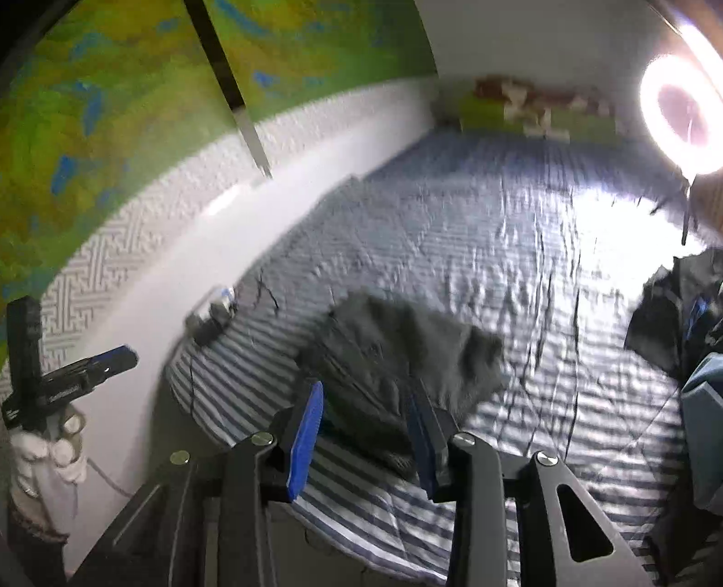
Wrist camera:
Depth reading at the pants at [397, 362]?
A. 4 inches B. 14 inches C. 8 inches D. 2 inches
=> B. 14 inches
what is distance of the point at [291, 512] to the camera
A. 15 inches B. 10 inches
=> B. 10 inches
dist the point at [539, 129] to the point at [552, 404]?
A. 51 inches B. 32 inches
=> A. 51 inches
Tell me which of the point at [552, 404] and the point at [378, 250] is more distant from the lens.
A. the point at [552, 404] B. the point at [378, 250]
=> B. the point at [378, 250]
